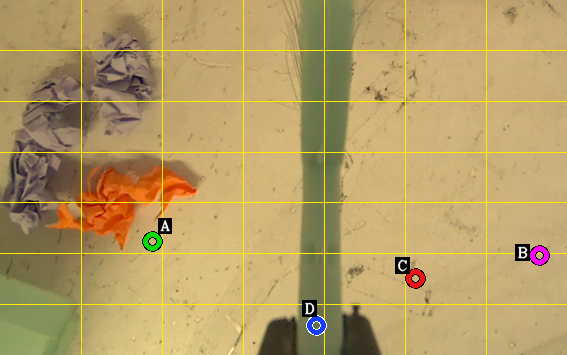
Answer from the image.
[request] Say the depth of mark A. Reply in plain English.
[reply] The depth is 9.9 inches.
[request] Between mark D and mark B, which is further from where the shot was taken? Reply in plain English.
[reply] Mark B is the more distant one.
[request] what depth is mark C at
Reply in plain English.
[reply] 10.6 inches, roughly.
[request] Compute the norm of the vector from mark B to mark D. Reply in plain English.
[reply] My estimate is 9.0 inches.
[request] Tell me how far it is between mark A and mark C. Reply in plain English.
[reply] They're about 5.4 inches apart.
